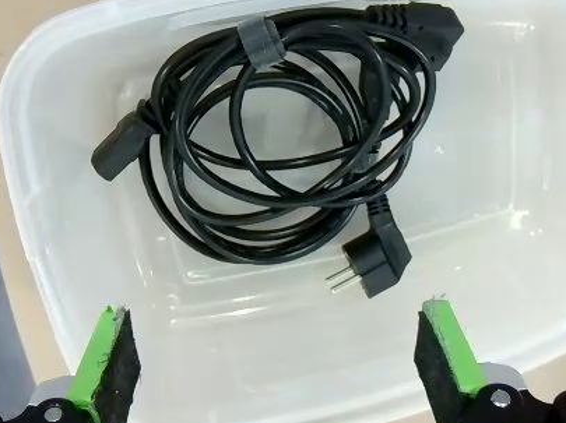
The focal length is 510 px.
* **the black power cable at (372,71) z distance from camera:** 25.8 centimeters
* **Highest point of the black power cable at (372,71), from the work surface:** 7.5 centimeters
